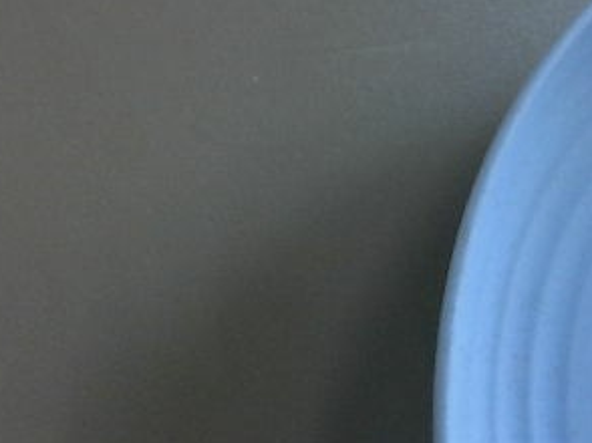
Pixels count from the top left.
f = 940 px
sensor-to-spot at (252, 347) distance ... 182mm
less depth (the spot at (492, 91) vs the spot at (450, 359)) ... The spot at (450, 359)
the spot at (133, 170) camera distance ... 181mm
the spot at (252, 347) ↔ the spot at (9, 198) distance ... 53mm
